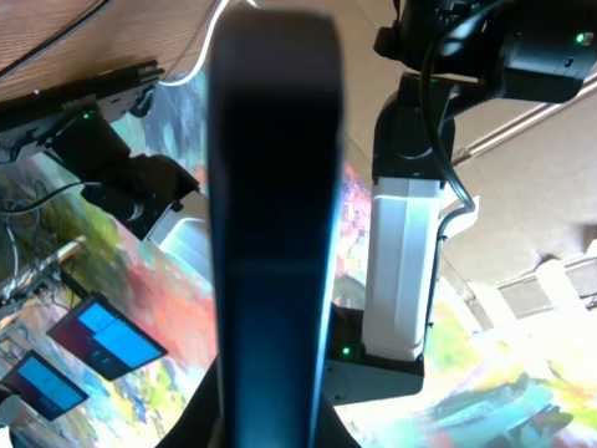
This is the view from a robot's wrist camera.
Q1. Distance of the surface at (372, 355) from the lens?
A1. 40 centimeters

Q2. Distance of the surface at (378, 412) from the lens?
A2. 133 centimeters

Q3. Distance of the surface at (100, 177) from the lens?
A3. 38 centimeters

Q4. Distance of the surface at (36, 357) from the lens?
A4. 186 centimeters

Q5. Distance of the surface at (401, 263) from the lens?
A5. 36 centimeters

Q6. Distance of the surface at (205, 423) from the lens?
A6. 6 centimeters

